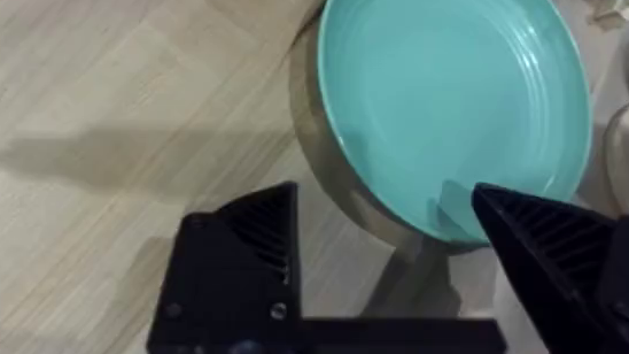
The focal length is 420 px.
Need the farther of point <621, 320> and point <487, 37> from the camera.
point <487, 37>
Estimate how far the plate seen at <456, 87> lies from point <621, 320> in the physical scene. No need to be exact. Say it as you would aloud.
one hundred fifty-five millimetres
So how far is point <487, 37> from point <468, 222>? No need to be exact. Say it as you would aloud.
one hundred seventeen millimetres
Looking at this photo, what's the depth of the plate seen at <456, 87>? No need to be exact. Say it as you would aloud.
two hundred forty-eight millimetres
